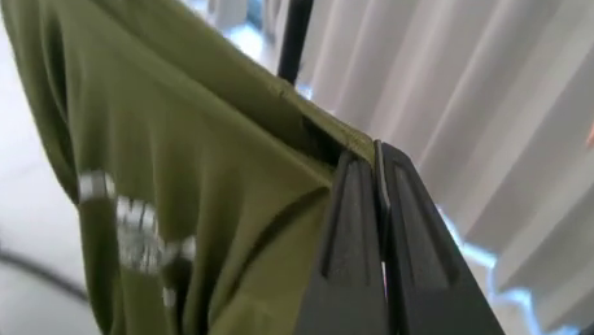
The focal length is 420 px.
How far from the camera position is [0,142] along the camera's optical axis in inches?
53.12

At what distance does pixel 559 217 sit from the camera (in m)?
1.049

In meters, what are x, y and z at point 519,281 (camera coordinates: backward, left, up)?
(-1.201, -0.670, -0.343)

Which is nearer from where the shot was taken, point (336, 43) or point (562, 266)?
point (562, 266)

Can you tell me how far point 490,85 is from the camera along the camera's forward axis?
1136mm

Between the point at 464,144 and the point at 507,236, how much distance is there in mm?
318

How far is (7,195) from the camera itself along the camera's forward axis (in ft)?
4.000

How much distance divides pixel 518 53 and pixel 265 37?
4.423 ft

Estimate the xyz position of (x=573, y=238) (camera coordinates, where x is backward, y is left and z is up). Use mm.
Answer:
(-1046, -738, -189)

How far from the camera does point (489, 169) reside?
48.27 inches

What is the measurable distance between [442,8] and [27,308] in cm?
132.5

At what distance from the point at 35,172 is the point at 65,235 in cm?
26.3

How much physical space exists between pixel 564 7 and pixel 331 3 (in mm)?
850

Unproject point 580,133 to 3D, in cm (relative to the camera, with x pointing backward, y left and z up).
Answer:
(-98.4, -71.1, 8.7)

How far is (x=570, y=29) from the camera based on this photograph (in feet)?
3.076

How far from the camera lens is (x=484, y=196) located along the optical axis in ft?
4.123

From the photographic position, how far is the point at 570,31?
938mm

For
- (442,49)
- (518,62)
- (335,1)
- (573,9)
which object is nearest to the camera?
(573,9)

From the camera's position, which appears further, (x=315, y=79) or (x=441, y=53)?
(x=315, y=79)

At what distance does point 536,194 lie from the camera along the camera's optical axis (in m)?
1.131

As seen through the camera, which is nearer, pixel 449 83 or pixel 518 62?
pixel 518 62

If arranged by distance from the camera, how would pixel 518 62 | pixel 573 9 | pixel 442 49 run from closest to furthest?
pixel 573 9
pixel 518 62
pixel 442 49

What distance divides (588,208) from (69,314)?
4.238ft
